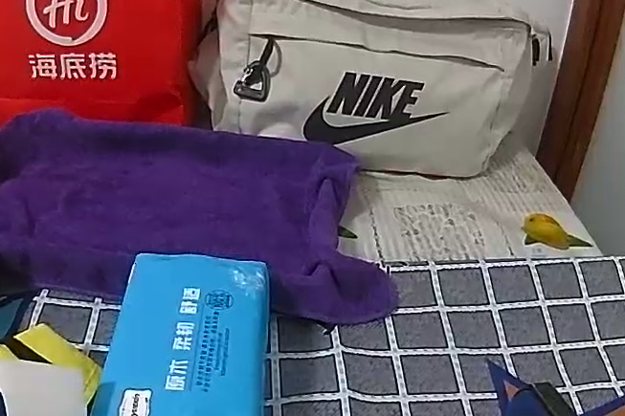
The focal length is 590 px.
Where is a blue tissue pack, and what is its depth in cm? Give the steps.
Position in the image: (188, 378)
Endpoints: (100, 381), (264, 385)
Apparent size = sqrt((264 - 100)^2 + (385 - 381)^2) = 164 px
Physical size ≈ 8.7 cm
Depth = focal length * physical size / apparent size = 590 * 8.7 / 164 = 31.3 cm
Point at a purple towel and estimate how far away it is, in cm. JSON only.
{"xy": [140, 196], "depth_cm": 53.3}
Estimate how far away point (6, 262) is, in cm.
41.2
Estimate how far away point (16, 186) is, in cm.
52.9
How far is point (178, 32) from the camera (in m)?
0.546
